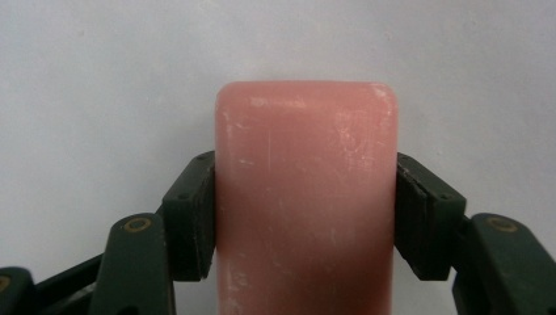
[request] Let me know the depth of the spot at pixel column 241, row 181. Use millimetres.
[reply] 77 millimetres
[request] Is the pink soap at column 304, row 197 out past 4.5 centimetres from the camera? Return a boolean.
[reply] true
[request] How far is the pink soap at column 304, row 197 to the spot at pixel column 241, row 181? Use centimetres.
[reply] 1.7 centimetres
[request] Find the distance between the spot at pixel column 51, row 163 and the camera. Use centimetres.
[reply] 10.8 centimetres
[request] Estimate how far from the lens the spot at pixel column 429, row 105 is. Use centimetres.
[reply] 10.1 centimetres
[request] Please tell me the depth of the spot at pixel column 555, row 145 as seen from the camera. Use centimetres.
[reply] 10.0 centimetres
